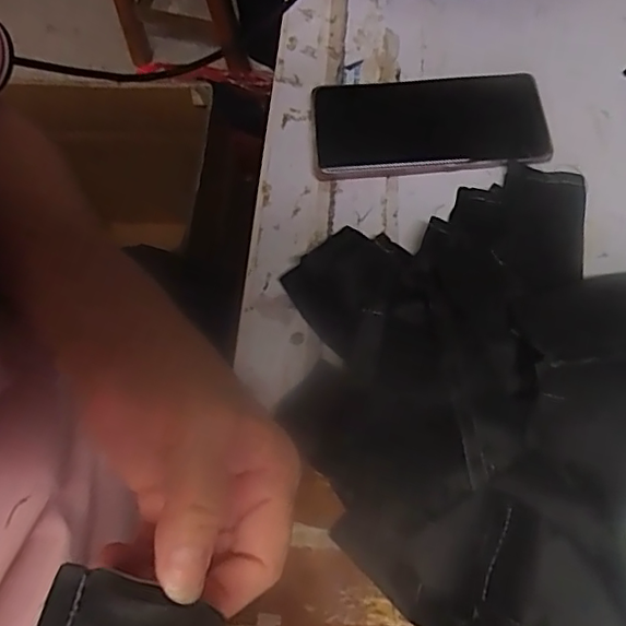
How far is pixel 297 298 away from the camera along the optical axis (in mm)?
373

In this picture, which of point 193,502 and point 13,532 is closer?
point 193,502

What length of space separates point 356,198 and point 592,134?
0.172 m

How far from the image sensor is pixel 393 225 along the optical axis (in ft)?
1.310

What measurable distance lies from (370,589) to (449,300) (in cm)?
15.4

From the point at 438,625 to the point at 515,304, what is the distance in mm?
166

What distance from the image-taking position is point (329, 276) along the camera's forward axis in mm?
360

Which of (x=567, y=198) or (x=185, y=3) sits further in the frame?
(x=185, y=3)

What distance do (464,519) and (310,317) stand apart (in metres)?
0.139

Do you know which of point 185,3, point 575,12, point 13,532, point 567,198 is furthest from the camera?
point 185,3

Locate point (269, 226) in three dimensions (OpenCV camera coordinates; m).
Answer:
(-0.028, -0.058, 0.405)

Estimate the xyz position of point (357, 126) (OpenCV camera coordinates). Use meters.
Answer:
(0.032, -0.131, 0.414)

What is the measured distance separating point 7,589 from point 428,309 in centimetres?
23.6

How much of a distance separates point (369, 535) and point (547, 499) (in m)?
0.091

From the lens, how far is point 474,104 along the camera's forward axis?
415 millimetres

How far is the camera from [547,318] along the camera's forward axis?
1.078 feet

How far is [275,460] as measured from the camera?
23.0 cm

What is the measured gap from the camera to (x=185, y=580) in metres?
0.197

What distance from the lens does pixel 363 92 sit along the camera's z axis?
1.394ft

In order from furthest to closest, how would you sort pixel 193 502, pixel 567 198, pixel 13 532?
pixel 567 198 > pixel 13 532 > pixel 193 502

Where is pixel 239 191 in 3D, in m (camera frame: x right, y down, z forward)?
(-0.143, -0.244, 1.205)

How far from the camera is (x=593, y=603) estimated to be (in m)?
0.296

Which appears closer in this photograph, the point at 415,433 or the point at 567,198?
the point at 415,433
